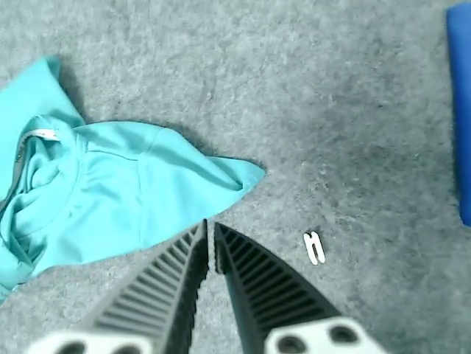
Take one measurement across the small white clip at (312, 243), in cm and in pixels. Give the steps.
Real size ≈ 2.0 cm
Opposite edges: (310, 233), (318, 262)
Size in the image = sqrt((318 - 310)^2 + (262 - 233)^2) = 30 px
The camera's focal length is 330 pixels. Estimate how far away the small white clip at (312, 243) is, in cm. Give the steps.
Distance = focal length * real size / size in the image = 330 * 2.0 / 30 = 22.0 cm
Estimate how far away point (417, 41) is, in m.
0.22
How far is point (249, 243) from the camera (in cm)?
11.9
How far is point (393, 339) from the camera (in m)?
0.21
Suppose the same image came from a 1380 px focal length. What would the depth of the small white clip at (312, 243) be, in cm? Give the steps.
Distance = focal length * real size / size in the image = 1380 * 2.0 / 30 = 92.0 cm
